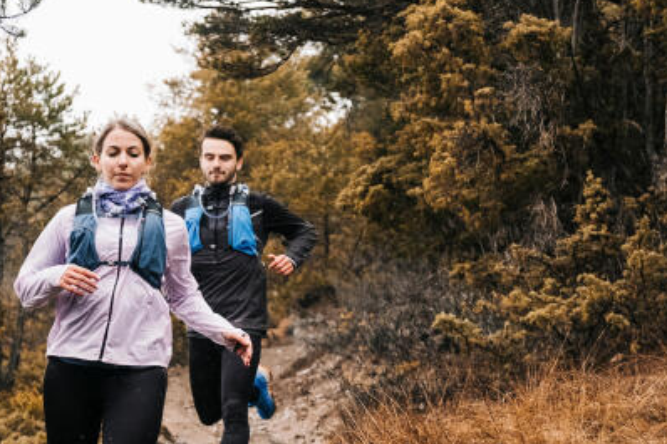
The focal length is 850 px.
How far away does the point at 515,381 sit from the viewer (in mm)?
6548

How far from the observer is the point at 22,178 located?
659 inches

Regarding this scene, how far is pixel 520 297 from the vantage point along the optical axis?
728cm

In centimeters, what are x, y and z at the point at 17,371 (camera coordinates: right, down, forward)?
(-612, 288, 1608)

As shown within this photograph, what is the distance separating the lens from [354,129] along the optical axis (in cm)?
1750

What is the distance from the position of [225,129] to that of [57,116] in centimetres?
1260

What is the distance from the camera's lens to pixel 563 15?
31.2 ft

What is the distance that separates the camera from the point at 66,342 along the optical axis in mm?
3265

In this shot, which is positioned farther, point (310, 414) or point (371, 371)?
point (310, 414)

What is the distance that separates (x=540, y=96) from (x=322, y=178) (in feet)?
28.4

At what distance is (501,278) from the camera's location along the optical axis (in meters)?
7.99

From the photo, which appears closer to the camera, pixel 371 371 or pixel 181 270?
pixel 181 270

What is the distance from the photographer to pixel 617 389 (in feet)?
18.4

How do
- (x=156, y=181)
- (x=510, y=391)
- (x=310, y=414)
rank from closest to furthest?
1. (x=510, y=391)
2. (x=310, y=414)
3. (x=156, y=181)

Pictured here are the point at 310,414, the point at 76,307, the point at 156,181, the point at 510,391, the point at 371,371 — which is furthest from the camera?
the point at 156,181

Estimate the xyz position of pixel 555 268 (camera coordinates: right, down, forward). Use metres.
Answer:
(2.01, 0.44, 7.86)

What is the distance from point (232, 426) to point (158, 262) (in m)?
1.88

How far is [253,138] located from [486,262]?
51.3 feet

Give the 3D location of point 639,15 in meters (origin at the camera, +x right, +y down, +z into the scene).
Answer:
(2.96, -1.98, 8.71)

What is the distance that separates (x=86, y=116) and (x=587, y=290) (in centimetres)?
1273

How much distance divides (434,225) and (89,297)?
23.8 feet

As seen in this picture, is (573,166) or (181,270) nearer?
(181,270)

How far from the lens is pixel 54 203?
1750 centimetres
